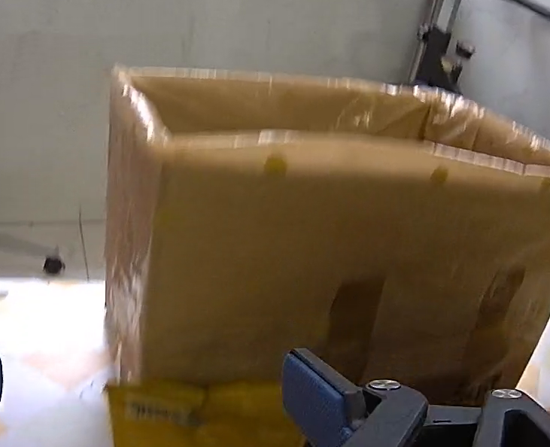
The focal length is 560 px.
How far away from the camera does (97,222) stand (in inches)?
67.33

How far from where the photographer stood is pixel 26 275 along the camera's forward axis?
1370mm

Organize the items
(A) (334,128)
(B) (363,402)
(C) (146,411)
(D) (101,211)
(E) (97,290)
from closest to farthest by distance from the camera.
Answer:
(B) (363,402)
(C) (146,411)
(A) (334,128)
(E) (97,290)
(D) (101,211)

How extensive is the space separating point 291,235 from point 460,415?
170 millimetres

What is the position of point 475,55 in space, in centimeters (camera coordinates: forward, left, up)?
(168.9, -66.8, 52.9)

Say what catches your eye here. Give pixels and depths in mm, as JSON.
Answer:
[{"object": "cardboard box", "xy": [338, 242], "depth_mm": 272}, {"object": "yellow snack packet", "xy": [195, 438], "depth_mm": 273}]

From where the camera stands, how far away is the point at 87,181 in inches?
65.35

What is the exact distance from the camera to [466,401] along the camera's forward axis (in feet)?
1.225

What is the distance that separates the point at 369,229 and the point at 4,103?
148.5 cm

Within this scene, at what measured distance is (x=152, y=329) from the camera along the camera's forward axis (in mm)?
262

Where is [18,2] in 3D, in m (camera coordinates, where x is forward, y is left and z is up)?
(1.370, 0.692, 0.631)

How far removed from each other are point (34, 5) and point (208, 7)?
509 mm

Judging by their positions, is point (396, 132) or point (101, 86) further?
point (101, 86)

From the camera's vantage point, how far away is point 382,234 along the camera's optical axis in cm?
27.8

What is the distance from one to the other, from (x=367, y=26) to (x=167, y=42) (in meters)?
0.669

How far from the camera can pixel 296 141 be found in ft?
0.817

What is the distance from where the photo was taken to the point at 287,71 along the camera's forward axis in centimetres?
175.4

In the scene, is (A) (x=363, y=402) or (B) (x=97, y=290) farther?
(B) (x=97, y=290)
